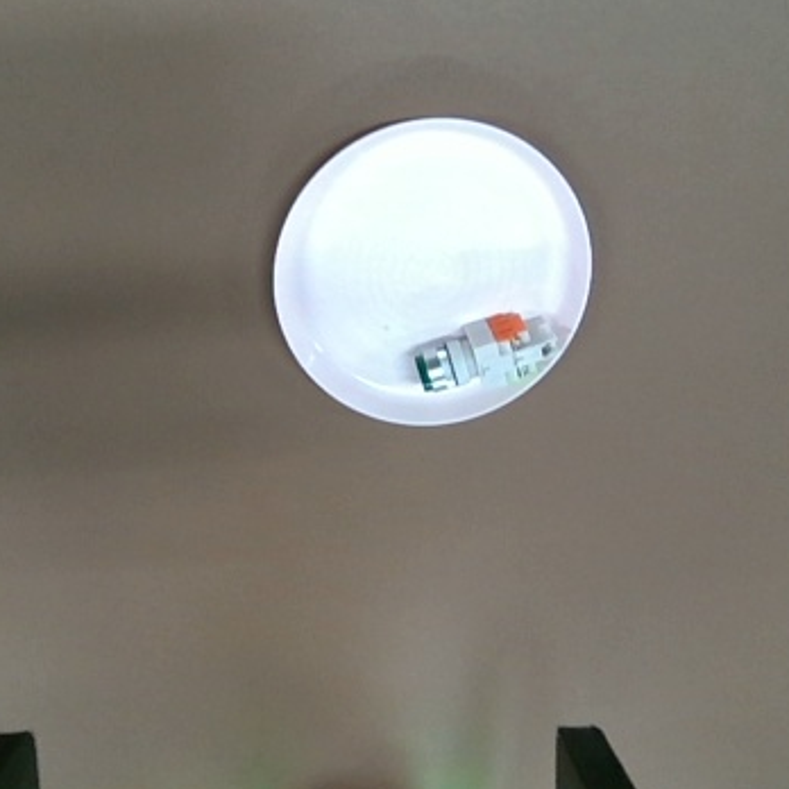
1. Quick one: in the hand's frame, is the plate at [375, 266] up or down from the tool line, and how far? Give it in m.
0.111m up.
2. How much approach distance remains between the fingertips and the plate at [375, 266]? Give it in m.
0.366m.
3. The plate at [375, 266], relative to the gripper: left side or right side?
Right.
